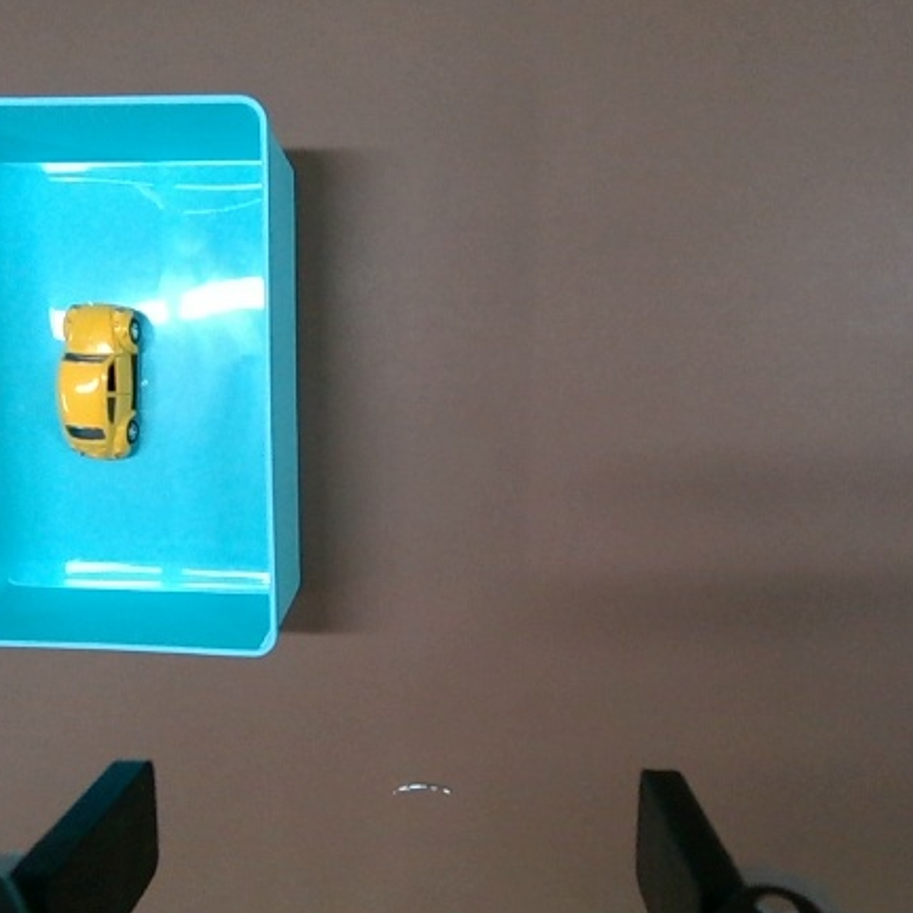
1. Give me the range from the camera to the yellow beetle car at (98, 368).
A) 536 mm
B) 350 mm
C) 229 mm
A)
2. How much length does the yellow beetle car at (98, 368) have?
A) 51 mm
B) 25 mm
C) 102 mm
C)
